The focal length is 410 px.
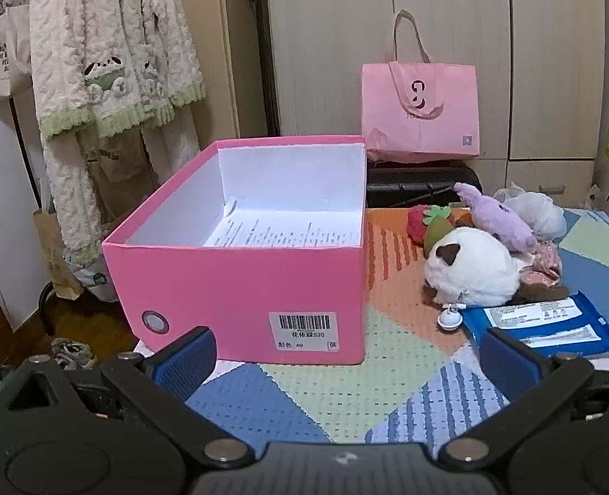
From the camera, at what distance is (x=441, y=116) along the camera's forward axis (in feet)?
3.280

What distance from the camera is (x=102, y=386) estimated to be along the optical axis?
0.085 meters

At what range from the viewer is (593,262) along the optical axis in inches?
15.59

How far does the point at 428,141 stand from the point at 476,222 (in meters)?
0.687

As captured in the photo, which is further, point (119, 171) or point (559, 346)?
point (119, 171)

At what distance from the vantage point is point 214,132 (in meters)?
1.343

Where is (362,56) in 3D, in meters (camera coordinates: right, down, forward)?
(0.156, -0.540, 1.067)

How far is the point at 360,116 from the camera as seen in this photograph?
1.154 metres

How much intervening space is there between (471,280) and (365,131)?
78.6 centimetres

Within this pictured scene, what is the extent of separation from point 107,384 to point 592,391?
0.111 m

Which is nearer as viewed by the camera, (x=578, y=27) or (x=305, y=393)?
(x=305, y=393)

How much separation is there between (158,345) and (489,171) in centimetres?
115.3

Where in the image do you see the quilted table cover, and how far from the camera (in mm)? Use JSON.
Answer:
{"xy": [338, 389], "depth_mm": 300}

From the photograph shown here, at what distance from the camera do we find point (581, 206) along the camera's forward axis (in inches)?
45.61

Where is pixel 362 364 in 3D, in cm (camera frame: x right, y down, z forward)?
(4.6, 9.5, 32.3)

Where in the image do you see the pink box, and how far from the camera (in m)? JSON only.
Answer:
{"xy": [250, 291], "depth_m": 0.293}

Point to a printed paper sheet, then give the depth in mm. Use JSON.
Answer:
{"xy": [283, 231], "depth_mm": 527}

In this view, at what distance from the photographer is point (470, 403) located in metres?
0.268

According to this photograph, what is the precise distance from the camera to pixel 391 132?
1.030 metres

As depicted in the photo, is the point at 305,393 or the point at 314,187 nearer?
the point at 305,393
